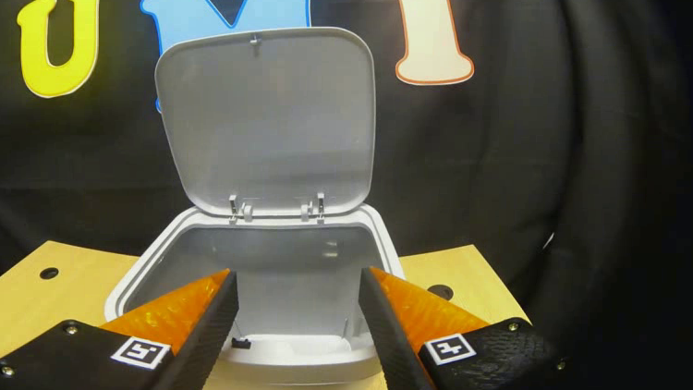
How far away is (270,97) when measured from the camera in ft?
0.78

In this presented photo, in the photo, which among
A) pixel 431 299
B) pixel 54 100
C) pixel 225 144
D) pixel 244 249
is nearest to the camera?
pixel 431 299

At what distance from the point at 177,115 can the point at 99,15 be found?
0.45 metres

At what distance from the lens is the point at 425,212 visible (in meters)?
0.64

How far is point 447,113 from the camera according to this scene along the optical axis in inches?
21.55

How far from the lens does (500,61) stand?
1.671 ft

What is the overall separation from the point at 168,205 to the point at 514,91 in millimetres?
798

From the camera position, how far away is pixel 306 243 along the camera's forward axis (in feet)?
1.06

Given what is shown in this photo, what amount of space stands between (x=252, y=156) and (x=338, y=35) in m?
0.15

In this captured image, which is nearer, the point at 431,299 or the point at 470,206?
the point at 431,299

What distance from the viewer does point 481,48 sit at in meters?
0.49

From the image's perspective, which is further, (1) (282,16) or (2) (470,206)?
(2) (470,206)

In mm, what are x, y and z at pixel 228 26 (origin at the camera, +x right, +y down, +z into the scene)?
(-199, -329, 404)

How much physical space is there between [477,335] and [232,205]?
0.28 metres

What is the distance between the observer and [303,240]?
32.1cm

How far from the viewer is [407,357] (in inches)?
3.07

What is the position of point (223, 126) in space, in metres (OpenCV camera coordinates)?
(-0.113, -0.070, 0.248)
